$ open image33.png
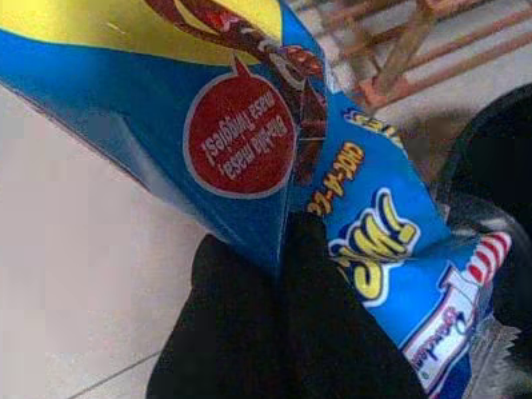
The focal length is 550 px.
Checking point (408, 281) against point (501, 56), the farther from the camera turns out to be point (501, 56).
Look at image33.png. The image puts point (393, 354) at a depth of 2.7 inches.
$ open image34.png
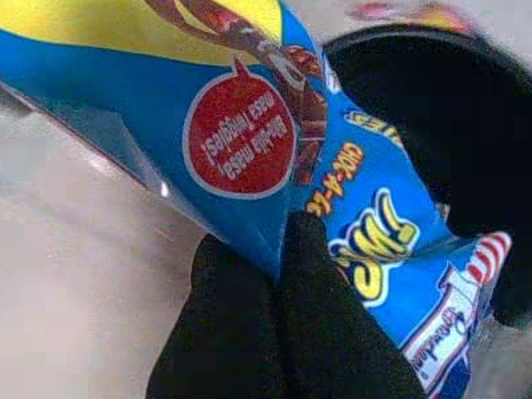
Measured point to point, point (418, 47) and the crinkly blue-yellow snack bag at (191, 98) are 16.1 inches apart.
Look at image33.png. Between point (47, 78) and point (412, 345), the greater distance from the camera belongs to point (412, 345).
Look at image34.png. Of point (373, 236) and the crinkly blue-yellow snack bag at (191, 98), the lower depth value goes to the crinkly blue-yellow snack bag at (191, 98).
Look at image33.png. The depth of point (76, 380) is 24.8 inches.
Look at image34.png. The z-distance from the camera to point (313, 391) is 2.4 inches.
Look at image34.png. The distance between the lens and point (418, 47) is 17.7 inches.
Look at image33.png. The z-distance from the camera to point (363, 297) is 4.4 inches.
